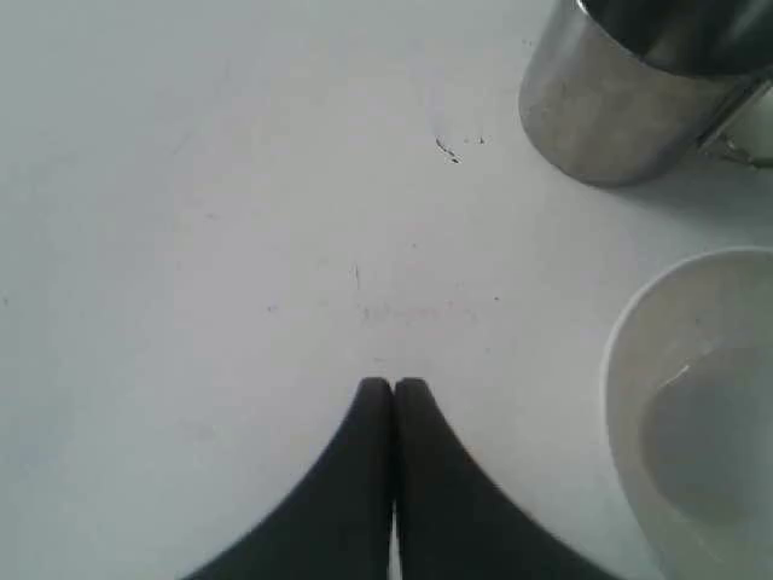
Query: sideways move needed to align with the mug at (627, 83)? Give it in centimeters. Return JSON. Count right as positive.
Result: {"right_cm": 7.8}
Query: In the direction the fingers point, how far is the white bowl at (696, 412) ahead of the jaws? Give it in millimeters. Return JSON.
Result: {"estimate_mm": 89}
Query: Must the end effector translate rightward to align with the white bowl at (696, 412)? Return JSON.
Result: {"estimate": true}
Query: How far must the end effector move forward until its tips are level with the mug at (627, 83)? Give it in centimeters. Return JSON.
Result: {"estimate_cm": 10.5}
